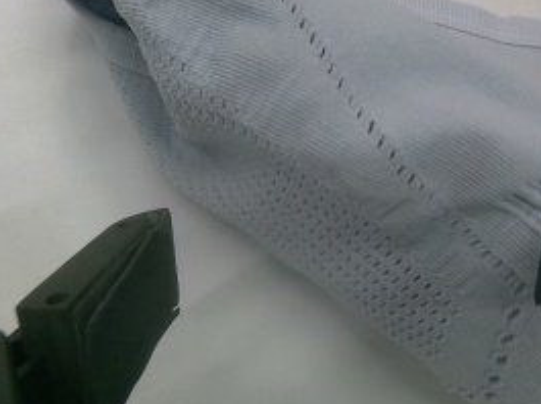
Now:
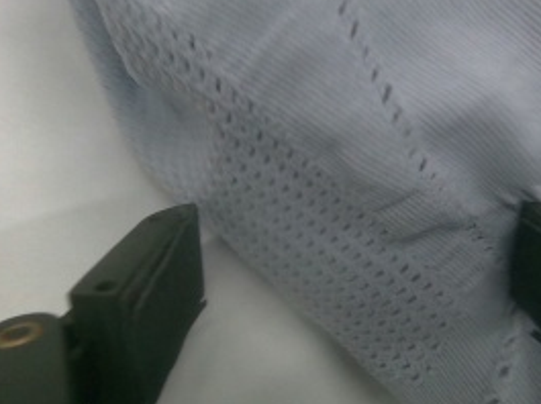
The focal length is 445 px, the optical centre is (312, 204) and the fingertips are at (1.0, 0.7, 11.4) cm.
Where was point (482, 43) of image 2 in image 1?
[441, 91]
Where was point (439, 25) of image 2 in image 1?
[404, 80]
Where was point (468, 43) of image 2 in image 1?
[429, 92]
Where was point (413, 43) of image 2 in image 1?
[387, 92]
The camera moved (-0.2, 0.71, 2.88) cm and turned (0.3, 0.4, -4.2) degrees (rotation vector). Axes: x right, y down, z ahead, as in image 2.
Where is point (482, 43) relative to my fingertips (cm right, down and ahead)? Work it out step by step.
Same point in image 1: (441, 91)
Lens distortion: small
Corrected for the turn = (441, 91) rotated by (-0.3, -0.4, 4.2) degrees = (445, 103)
Shift in y = 103 - 43 = 60 px
Pixels from centre = 103 - 204 = -101 px
Depth = (focal length · move down - pixels from centre · move ahead) / shift = (445 · 0.71 - (-101) · 2.88) / 60 = (315.95 - (-290.88)) / 60 = 606.83 / 60 = 10.1 cm
Right of the camera = (x - centre x) · depth / focal length = (482 - 312) · 10.1 / 445 = 3.9 cm
Down from the camera = (y - centre y) · depth / focal length = (43 - 204) · 10.1 / 445 = -3.7 cm
From the fingertips = (right, down, depth) - fingertips = (3.9, -3.7, 10.1) - (1.0, 0.7, 11.4) = (2.9, -4.4, -1.3) cm
Between the fingers? no
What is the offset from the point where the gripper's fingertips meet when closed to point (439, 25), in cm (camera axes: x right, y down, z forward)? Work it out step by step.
Same point in image 1: (404, 80)
Lens distortion: small
Corrected for the turn = (404, 80) rotated by (-0.3, -0.4, 4.2) degrees = (409, 90)
Shift in y = 90 - 25 = 65 px
Pixels from centre = 90 - 204 = -114 px
Depth = (focal length · move down - pixels from centre · move ahead) / shift = (445 · 0.71 - (-114) · 2.88) / 65 = (315.95 - (-328.32)) / 65 = 644.27 / 65 = 9.9 cm
Right of the camera = (x - centre x) · depth / focal length = (439 - 312) · 9.9 / 445 = 2.8 cm
Down from the camera = (y - centre y) · depth / focal length = (25 - 204) · 9.9 / 445 = -4.0 cm
From the fingertips = (right, down, depth) - fingertips = (2.8, -4.0, 9.9) - (1.0, 0.7, 11.4) = (1.8, -4.7, -1.5) cm
Between the fingers? no
